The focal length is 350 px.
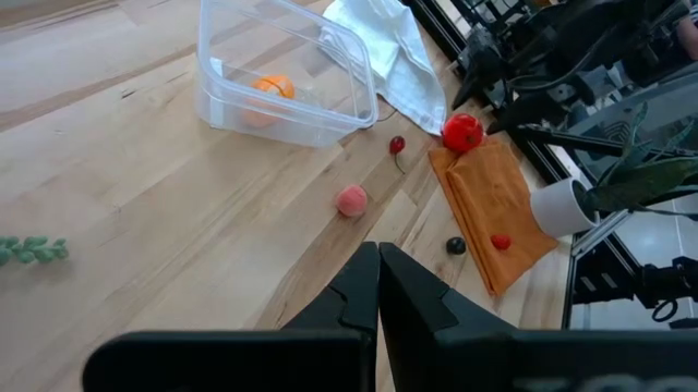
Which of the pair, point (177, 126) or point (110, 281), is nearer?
point (110, 281)

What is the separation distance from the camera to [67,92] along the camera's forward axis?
28.0cm

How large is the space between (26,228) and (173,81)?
0.173 m

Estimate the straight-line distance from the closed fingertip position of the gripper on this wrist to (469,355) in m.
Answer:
0.064

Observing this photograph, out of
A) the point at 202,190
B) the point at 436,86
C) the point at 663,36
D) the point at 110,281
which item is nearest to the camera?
the point at 110,281

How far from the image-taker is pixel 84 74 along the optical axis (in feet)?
0.958

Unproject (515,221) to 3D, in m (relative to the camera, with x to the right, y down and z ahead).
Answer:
(0.275, 0.037, 0.590)

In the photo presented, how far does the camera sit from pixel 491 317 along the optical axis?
0.062m

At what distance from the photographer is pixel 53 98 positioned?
0.895ft

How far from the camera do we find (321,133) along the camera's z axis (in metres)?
0.363

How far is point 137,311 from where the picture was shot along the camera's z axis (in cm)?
25.6

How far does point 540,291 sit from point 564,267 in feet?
0.384

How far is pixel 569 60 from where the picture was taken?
445mm

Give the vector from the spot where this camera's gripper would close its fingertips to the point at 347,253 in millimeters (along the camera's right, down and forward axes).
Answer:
(-14, 39, 270)

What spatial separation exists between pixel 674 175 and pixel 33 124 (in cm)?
70.9

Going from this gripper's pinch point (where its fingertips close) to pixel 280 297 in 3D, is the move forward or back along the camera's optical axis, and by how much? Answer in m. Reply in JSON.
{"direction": "forward", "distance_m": 0.211}

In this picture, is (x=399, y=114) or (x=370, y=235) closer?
(x=370, y=235)

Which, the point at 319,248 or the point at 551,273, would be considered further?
the point at 551,273

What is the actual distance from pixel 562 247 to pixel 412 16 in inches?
20.02

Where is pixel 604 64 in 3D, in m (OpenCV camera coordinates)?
(0.313, -0.166, 0.431)

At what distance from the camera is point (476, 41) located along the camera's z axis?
0.716 m

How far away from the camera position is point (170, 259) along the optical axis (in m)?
0.280

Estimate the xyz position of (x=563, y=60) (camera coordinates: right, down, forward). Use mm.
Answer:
(274, -180, 452)

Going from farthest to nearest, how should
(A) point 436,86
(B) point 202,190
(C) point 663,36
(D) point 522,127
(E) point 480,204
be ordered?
(D) point 522,127, (A) point 436,86, (E) point 480,204, (C) point 663,36, (B) point 202,190

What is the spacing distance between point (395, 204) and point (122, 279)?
0.299m

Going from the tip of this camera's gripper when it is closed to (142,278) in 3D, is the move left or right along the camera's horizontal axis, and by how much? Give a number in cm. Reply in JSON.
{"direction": "left", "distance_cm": 16.8}

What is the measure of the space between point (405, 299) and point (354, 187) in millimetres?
316
